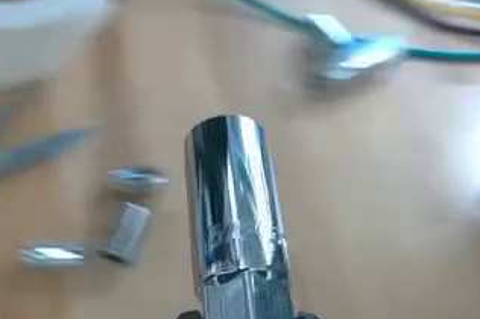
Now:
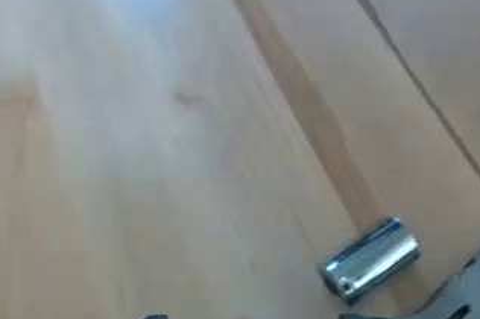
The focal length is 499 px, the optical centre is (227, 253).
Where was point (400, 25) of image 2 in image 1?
out of view
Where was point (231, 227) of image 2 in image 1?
out of view
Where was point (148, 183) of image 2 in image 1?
out of view
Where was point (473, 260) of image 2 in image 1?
out of view
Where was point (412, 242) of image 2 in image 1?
out of view
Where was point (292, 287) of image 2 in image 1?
out of view
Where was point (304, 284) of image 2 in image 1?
out of view
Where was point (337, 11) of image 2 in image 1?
out of view
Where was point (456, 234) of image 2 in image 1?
out of view
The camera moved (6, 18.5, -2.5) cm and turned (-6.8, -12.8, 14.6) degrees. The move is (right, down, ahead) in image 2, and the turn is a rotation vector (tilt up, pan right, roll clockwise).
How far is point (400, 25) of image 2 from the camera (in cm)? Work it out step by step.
Same point in image 1: out of view, so can't triangulate
Estimated depth ≈ 18.9 cm
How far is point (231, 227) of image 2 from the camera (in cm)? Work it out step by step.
Same point in image 1: out of view, so can't triangulate
Estimated depth ≈ 17.0 cm
